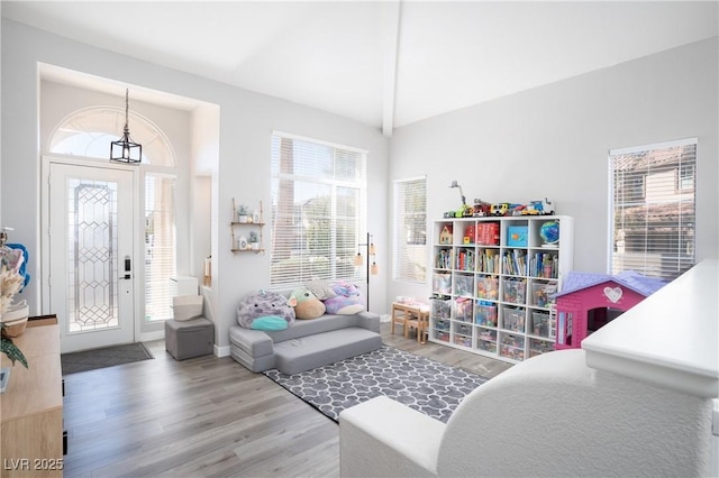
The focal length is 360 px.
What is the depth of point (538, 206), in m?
3.998
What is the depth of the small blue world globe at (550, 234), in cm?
391.6
